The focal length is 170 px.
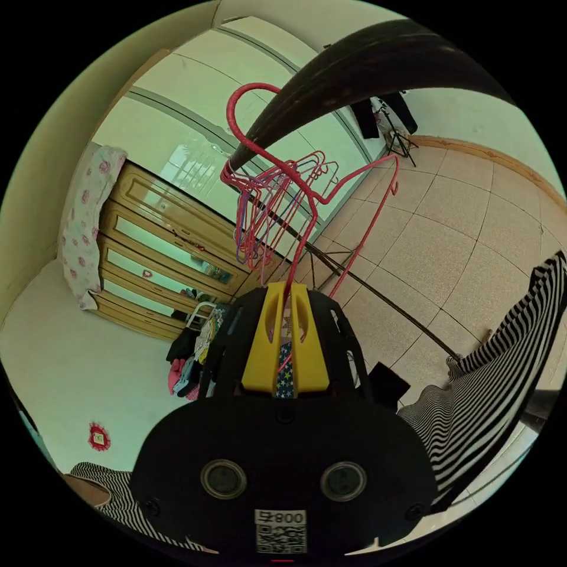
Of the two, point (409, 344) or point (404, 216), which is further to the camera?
point (404, 216)

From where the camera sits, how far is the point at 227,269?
2.195 meters

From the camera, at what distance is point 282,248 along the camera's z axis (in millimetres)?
2257

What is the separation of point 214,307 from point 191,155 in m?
2.009

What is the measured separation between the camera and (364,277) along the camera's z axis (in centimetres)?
160.4

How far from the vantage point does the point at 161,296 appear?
1.970m

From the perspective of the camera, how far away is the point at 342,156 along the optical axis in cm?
178.9

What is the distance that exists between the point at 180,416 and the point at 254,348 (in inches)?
1.69

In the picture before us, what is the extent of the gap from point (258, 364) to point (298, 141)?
7.642 ft

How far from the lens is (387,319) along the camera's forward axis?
4.221 feet

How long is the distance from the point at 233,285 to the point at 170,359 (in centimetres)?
146.1

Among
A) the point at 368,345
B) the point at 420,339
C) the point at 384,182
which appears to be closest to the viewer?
the point at 420,339

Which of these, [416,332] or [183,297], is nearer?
[416,332]

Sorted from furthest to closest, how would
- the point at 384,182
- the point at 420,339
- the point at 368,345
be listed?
the point at 384,182, the point at 368,345, the point at 420,339

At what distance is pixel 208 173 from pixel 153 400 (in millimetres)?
2903

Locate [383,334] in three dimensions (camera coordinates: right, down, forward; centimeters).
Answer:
(86.7, 39.0, 125.9)

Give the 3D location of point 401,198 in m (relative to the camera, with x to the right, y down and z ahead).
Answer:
(1.448, -1.109, 1.536)

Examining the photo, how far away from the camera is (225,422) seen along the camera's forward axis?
0.136 feet

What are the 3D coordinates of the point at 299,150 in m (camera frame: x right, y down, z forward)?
(0.197, -1.682, 1.592)

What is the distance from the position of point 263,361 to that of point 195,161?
6.637ft

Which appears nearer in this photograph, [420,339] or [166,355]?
[420,339]

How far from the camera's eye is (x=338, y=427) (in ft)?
0.132

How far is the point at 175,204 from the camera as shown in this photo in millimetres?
1489
